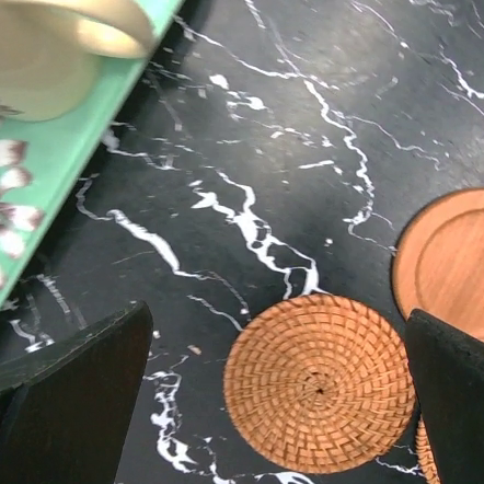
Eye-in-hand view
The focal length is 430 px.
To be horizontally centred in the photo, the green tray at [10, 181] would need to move right.
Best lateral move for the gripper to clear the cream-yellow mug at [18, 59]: right.
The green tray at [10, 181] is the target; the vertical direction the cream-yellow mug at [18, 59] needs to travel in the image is down.
